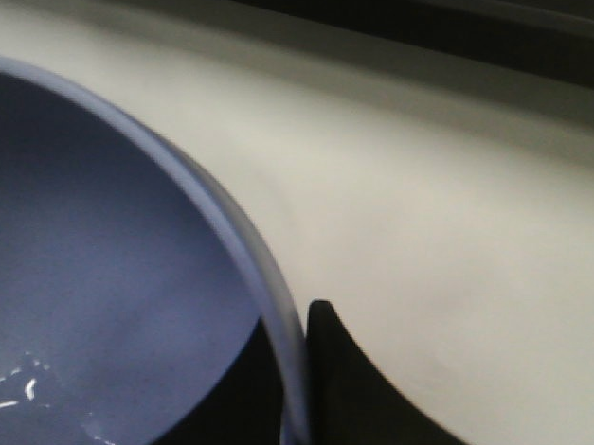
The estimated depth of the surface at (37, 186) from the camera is 0.15 meters.
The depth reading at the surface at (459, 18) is 0.22 meters.
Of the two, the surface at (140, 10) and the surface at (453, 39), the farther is the surface at (140, 10).
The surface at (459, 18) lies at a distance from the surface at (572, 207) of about 0.15 meters.
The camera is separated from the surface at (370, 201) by 0.34 meters.
